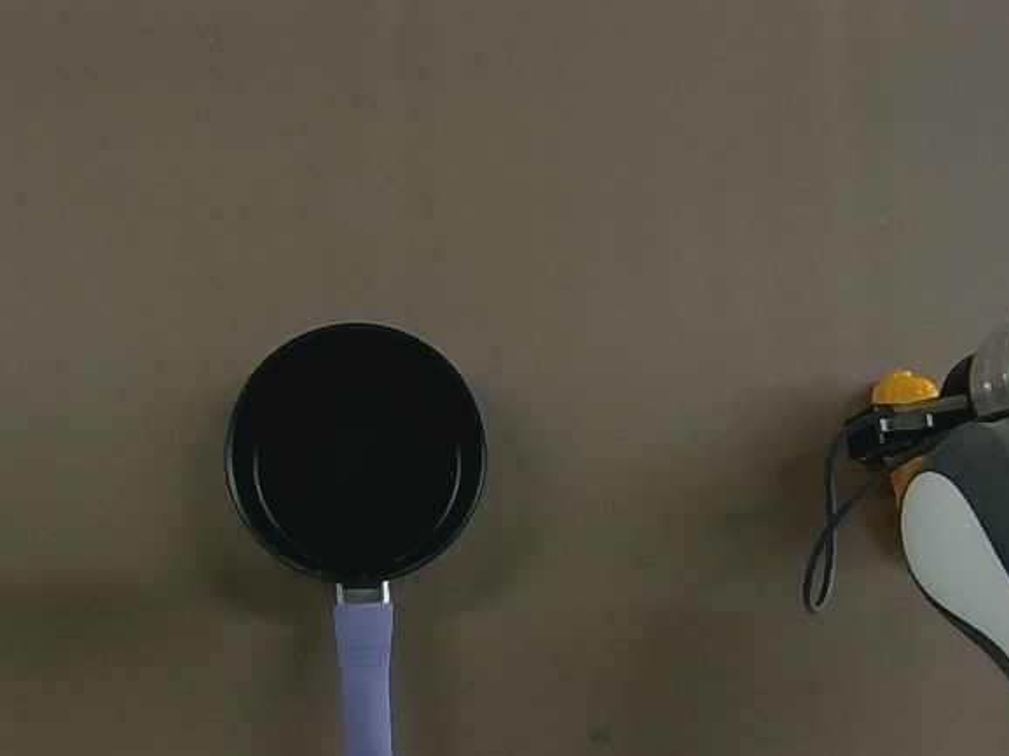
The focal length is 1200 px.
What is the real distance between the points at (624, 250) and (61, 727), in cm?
53.6
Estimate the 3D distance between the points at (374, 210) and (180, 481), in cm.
24.7
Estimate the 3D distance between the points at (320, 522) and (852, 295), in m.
0.430
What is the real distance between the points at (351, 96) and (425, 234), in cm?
12.4
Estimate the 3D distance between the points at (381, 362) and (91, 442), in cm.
22.0
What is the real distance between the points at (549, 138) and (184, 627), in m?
0.454
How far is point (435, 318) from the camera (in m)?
0.887
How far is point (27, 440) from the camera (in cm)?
87.4
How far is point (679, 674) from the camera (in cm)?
85.6
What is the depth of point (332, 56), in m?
0.922
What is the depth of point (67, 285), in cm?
89.3
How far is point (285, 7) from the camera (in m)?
0.926
